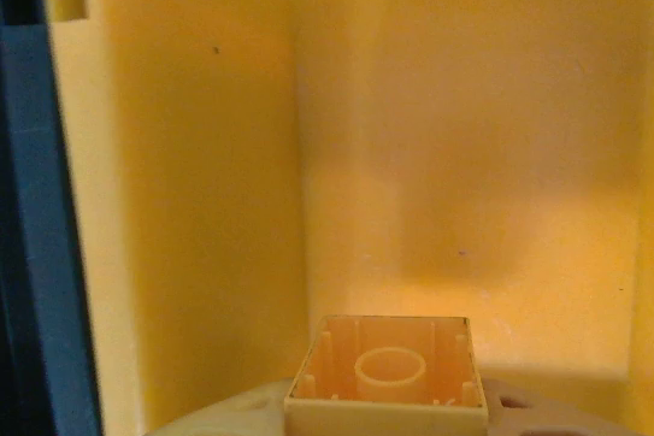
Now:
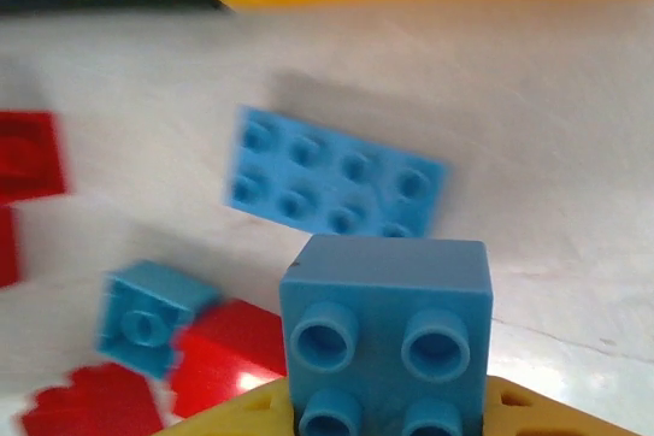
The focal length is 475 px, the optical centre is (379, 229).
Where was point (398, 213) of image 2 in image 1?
out of view
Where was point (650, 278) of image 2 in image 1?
out of view
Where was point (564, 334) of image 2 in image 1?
out of view
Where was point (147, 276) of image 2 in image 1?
out of view
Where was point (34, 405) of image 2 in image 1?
out of view
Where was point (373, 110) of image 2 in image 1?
out of view
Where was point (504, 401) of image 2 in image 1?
on the gripper
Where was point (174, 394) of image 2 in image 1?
out of view
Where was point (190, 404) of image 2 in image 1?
out of view
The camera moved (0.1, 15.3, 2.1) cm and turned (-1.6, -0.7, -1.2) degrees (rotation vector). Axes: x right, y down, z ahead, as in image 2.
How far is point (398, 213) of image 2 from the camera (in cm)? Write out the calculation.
Match in image 1: out of view, so can't triangulate
Depth by eye ≈ 13.7 cm
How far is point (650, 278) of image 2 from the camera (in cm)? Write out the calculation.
Match in image 1: out of view, so can't triangulate
Depth by eye ≈ 14.6 cm
